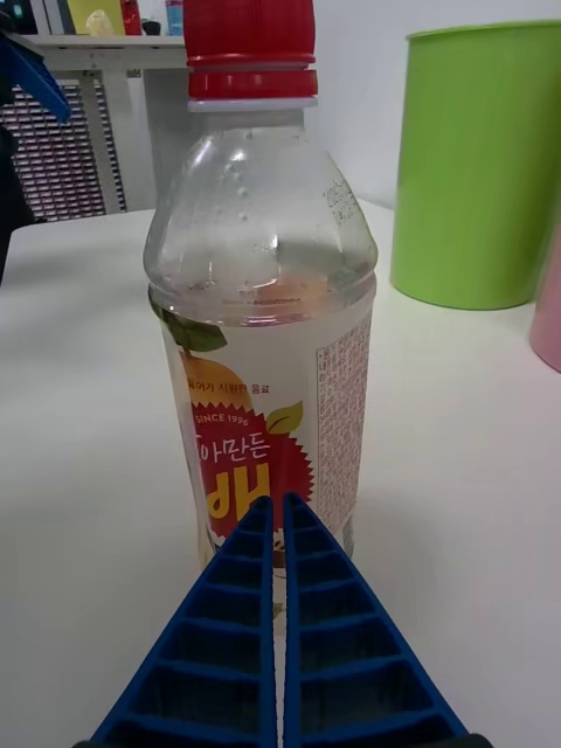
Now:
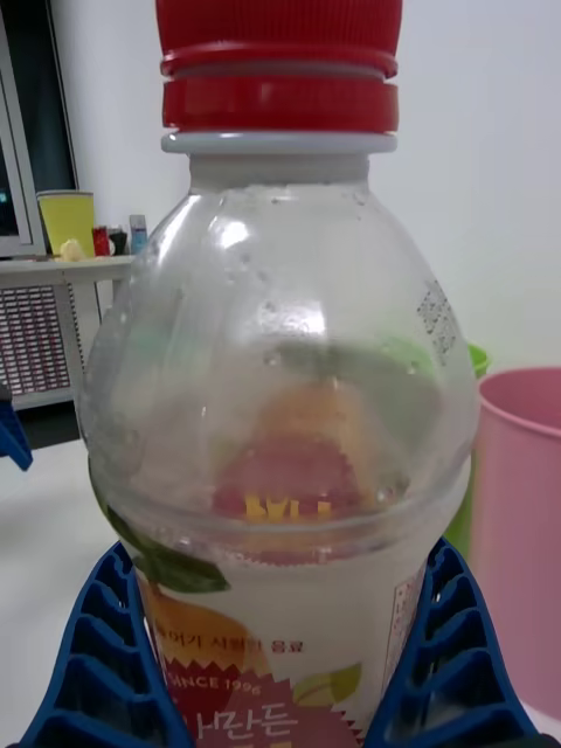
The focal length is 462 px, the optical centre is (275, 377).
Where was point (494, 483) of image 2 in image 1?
out of view
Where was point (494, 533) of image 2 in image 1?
out of view
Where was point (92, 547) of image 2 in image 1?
[134, 279]
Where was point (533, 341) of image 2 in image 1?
out of view
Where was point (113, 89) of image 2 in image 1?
out of view
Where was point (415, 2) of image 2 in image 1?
out of view
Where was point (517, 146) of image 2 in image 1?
out of view
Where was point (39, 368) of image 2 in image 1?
[71, 195]
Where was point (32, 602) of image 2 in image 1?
[77, 310]
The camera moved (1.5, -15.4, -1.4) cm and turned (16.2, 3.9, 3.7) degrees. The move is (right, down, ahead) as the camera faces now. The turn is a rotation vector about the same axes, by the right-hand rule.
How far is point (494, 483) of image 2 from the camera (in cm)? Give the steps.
Match in image 1: out of view, so can't triangulate
Depth by eye ~ 32.7 cm
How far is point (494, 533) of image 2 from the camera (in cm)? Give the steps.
Match in image 1: out of view, so can't triangulate
Depth by eye ~ 33.6 cm
